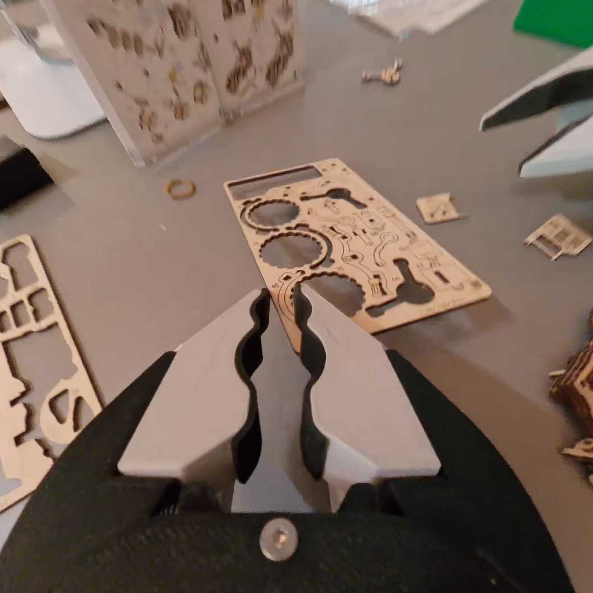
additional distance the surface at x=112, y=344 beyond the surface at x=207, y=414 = 11.9 centimeters.
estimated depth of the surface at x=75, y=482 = 5.7 centimeters.
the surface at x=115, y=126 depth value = 23.4 centimeters.
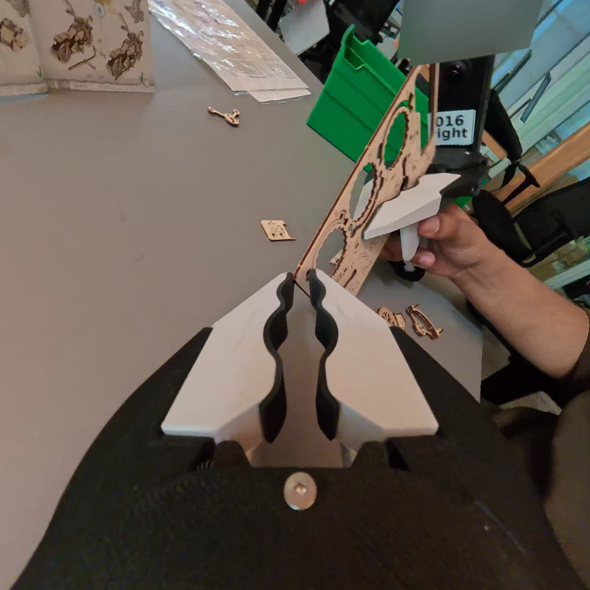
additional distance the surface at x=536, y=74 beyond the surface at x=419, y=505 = 478.6 centimeters.
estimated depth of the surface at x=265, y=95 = 40.0 centimeters.
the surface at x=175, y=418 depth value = 6.7 centimeters.
